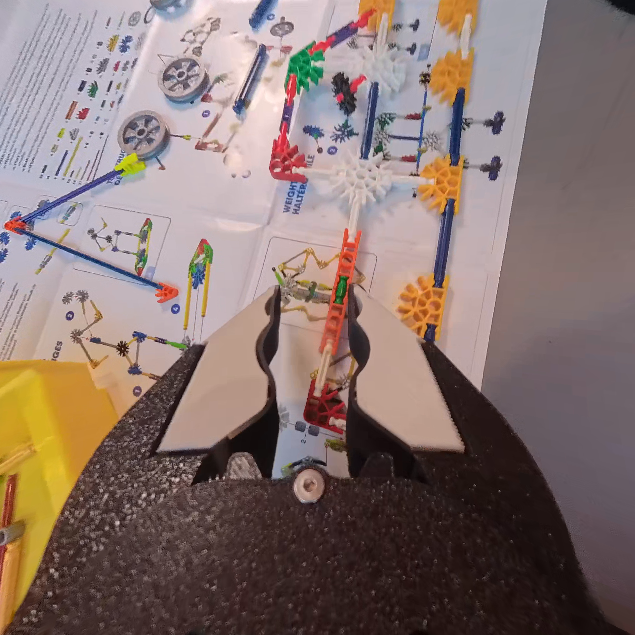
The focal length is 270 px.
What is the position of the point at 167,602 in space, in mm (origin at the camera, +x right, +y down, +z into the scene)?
(-22, 41, 39)

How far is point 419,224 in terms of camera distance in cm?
16.2

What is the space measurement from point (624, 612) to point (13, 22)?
0.600 meters

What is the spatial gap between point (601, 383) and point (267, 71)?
29.0cm

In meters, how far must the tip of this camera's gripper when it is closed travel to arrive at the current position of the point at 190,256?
0.096

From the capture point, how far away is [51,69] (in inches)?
9.15

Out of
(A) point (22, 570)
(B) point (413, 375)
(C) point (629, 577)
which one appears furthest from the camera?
(A) point (22, 570)

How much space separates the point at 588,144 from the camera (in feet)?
0.505

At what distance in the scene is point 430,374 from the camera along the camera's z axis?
0.082 meters

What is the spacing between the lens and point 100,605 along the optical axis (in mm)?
38

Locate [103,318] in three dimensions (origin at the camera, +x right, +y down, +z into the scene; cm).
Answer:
(-14.9, 0.1, 18.5)

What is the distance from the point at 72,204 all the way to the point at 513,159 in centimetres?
30.9

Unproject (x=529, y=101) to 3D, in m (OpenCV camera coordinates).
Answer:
(0.130, -0.133, 0.164)

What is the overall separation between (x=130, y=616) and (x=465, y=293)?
169 millimetres

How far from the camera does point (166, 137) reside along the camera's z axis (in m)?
0.199

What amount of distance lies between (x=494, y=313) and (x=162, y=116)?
0.273 metres

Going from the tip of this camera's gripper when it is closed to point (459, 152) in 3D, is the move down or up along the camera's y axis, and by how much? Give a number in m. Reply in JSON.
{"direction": "up", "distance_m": 0.086}

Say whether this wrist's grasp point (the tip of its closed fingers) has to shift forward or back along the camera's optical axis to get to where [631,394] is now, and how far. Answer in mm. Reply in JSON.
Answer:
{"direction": "back", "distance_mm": 21}

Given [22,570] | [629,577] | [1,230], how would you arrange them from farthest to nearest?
[1,230] → [22,570] → [629,577]

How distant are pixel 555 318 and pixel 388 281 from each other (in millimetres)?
89

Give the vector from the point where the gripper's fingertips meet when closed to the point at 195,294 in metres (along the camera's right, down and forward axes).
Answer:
(-0.081, -0.001, 0.025)

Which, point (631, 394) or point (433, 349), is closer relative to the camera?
point (433, 349)

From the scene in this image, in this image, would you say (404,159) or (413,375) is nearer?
(413,375)

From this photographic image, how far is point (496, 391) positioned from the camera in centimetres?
14.1

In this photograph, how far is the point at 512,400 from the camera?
139mm

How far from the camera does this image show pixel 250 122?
194mm

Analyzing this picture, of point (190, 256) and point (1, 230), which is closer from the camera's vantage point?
point (190, 256)
